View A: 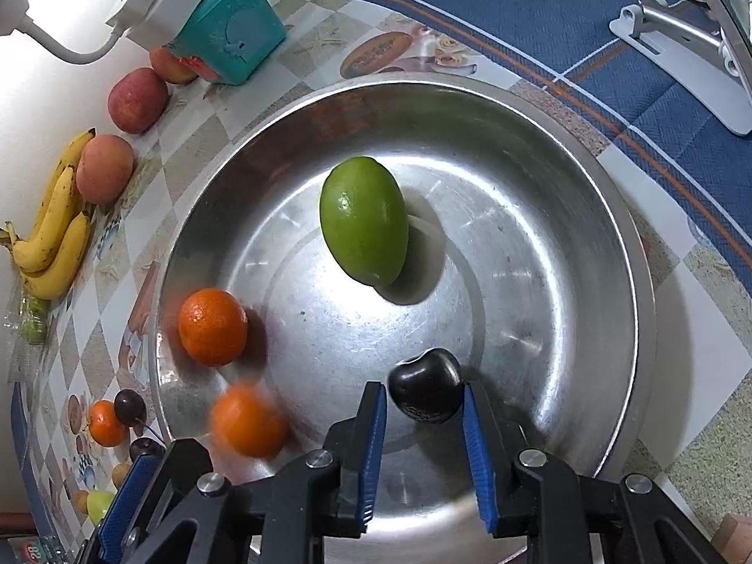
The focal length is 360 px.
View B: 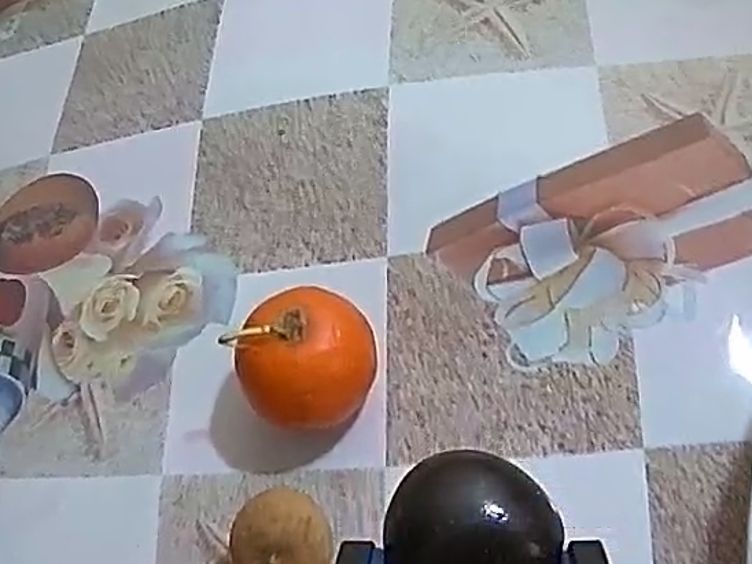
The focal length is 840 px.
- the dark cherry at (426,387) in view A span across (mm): 25
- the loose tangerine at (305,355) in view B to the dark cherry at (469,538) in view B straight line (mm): 95
